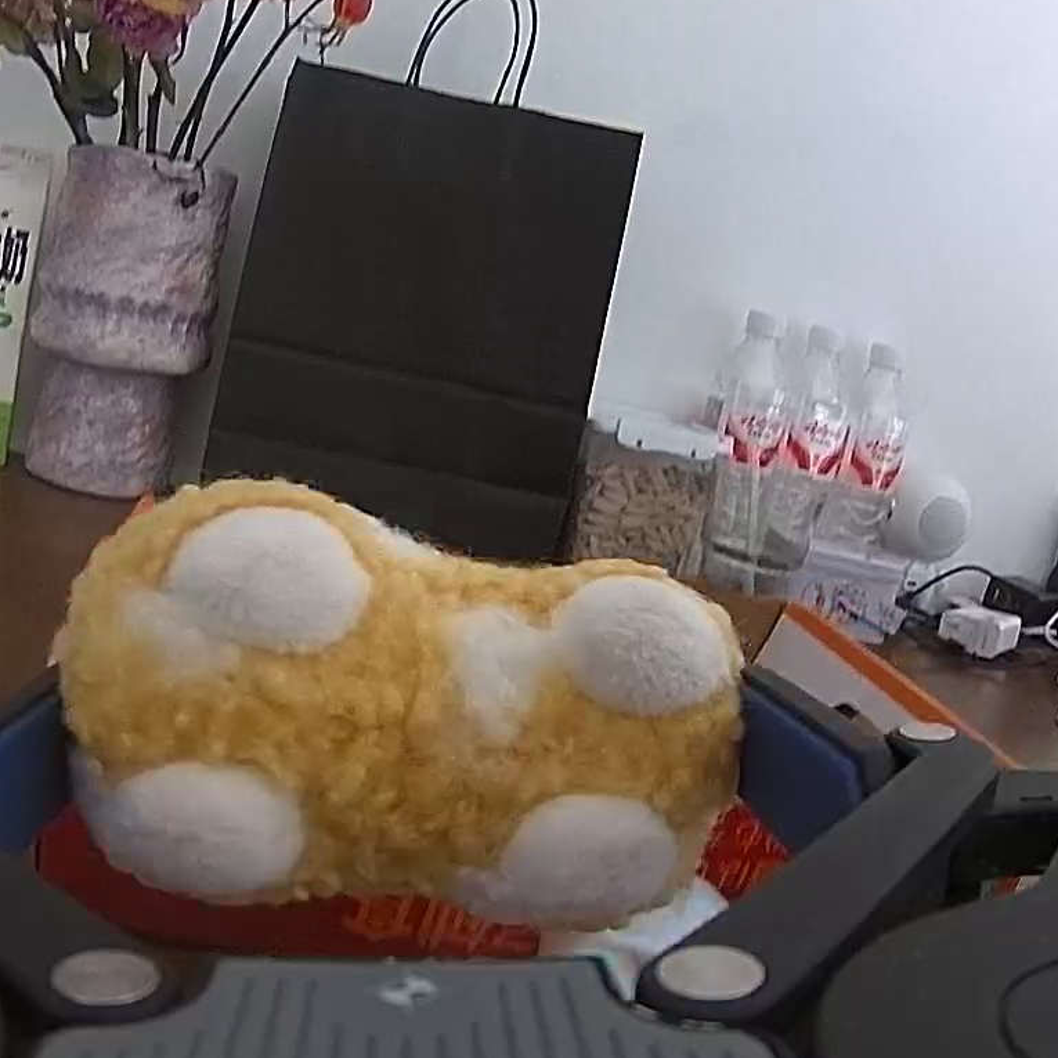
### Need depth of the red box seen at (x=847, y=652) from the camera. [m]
0.445 meters

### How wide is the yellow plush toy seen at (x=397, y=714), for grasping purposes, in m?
0.045 meters

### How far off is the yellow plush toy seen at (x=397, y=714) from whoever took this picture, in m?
0.115 meters

